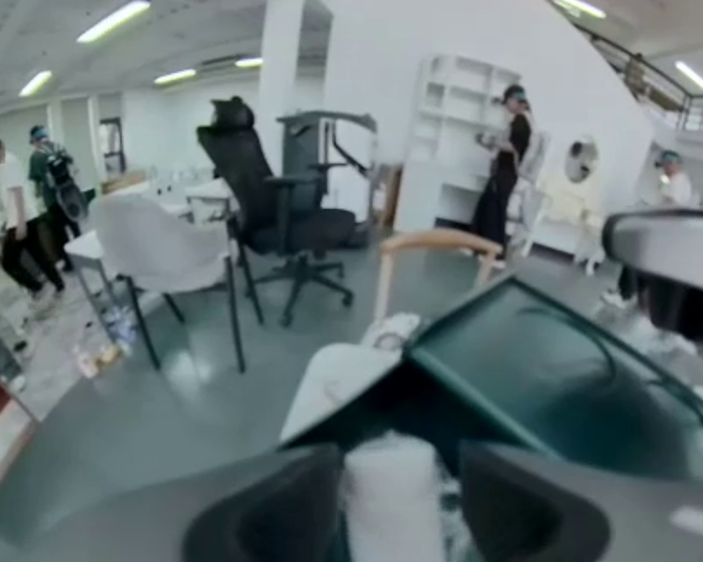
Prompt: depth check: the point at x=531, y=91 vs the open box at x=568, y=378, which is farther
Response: point at x=531, y=91

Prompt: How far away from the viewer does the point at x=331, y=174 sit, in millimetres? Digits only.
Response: 1960

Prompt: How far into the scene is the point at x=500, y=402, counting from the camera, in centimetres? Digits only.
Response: 10.2

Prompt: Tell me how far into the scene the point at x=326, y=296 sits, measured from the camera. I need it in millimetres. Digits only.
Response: 1634

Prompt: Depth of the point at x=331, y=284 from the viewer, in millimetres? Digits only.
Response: 1522

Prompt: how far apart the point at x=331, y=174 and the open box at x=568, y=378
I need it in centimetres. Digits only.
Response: 205.5

